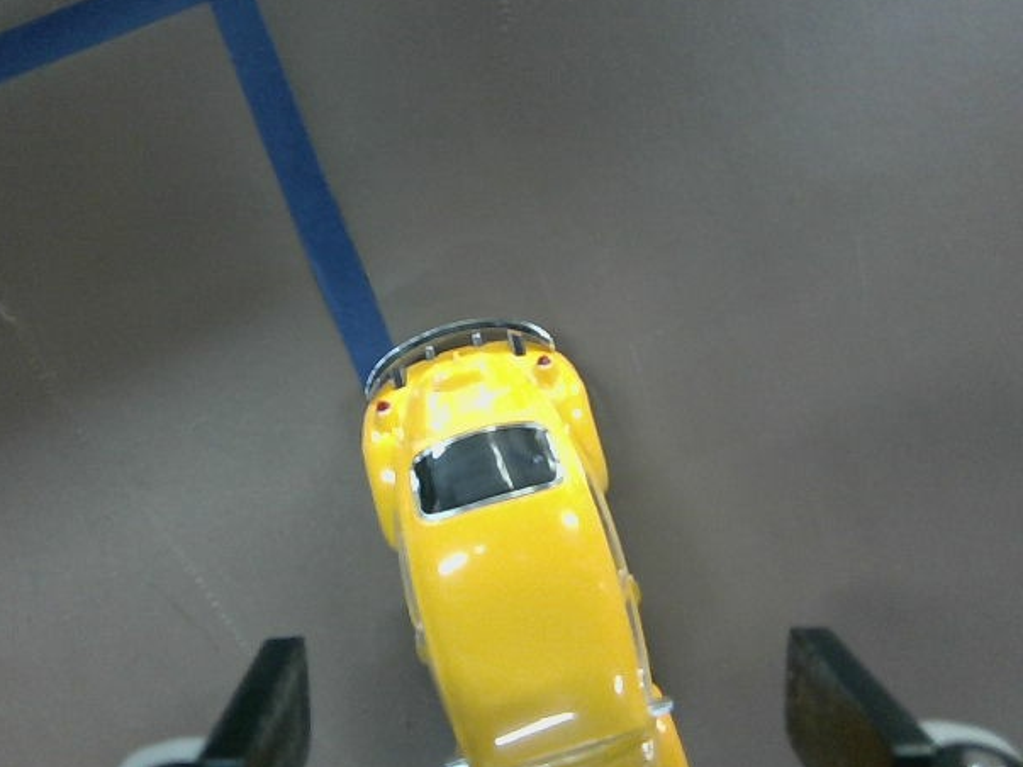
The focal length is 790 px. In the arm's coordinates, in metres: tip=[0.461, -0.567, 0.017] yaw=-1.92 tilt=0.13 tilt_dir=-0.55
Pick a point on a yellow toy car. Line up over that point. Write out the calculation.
Yellow toy car: at (482, 445)
Going straight down, the gripper lands at: (541, 652)
Gap right in the image ~ -0.012 m
Gap up in the image ~ 0.044 m
Image right, in the arm's axes = (cos(yaw), sin(yaw)) = (cos(-1.92), sin(-1.92)) = (-0.342, -0.940)
Image up, in the arm's axes = (-sin(yaw), cos(yaw)) = (0.940, -0.342)
Move = gap right * image right + gap up * image up = -0.012 * (-0.342, -0.940) + 0.044 * (0.940, -0.342) = (0.045, -0.004) m
New position = tip + move = (0.461, -0.567) + (0.045, -0.004) = (0.506, -0.571) m
Distance to move = sqrt(0.045**2 + (-0.004)**2) = 0.045 m
Lined up before moving (within 0.02 m)? 0.045 >= 0.02, so no
